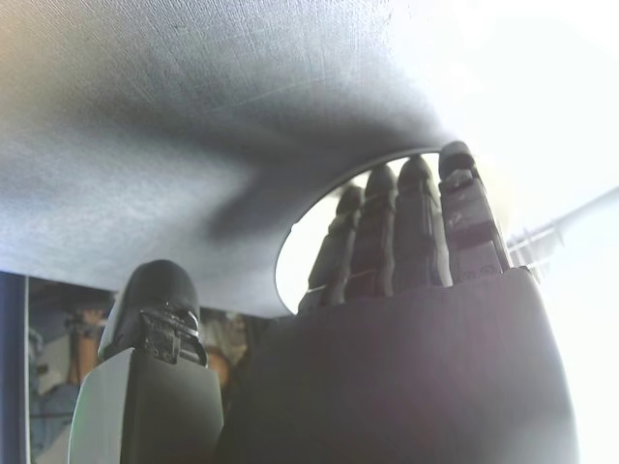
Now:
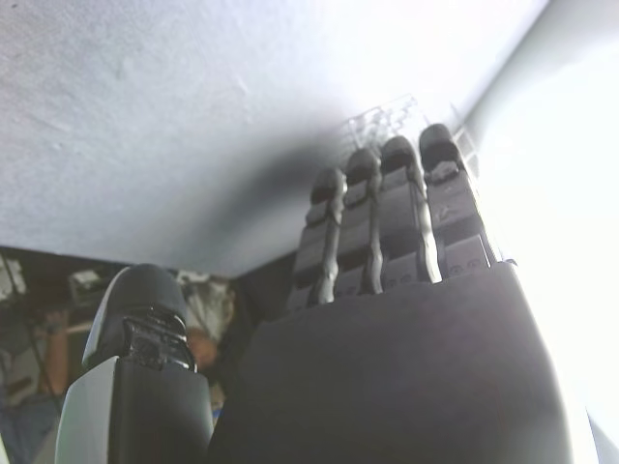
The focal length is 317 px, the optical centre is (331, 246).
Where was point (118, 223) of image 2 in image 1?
[229, 286]
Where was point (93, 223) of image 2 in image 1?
[210, 285]
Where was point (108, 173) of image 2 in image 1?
[251, 257]
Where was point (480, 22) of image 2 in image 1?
out of view
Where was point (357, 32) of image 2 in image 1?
[534, 184]
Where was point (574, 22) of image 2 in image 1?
out of view
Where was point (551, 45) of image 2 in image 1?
out of view
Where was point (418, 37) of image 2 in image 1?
[582, 187]
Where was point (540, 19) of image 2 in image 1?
out of view
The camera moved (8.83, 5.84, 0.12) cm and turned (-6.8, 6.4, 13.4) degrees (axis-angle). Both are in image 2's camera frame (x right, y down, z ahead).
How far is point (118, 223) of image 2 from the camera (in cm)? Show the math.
In image 1: (229, 286)
Lens distortion: small
Without the rotation = (229, 286) rotated by (6.8, -6.4, -13.4) degrees = (198, 277)
Disparity in x = 198 - 118 = 80 px
Pixels from centre = 198 - 331 = -133 px
Depth = (focal length · move right - pixels from centre · move ahead) / disparity = (317 · 8.83 - (-133) · 0.12) / 80 = (2799.11 - (-15.96)) / 80 = 2815.07 / 80 = 35.2 cm
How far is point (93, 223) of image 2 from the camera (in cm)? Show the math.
In image 1: (210, 285)
Lens distortion: small
Without the rotation = (210, 285) rotated by (6.8, -6.4, -13.4) degrees = (178, 281)
Disparity in x = 178 - 93 = 85 px
Pixels from centre = 178 - 331 = -153 px
Depth = (focal length · move right - pixels from centre · move ahead) / disparity = (317 · 8.83 - (-153) · 0.12) / 85 = (2799.11 - (-18.36)) / 85 = 2817.47 / 85 = 33.1 cm
